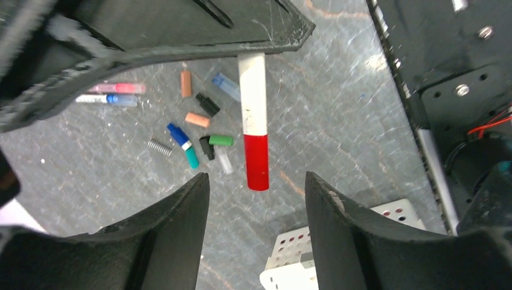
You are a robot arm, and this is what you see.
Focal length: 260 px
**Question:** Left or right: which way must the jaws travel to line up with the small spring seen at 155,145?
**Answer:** left

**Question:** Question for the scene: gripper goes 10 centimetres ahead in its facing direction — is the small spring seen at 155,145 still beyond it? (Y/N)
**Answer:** Y

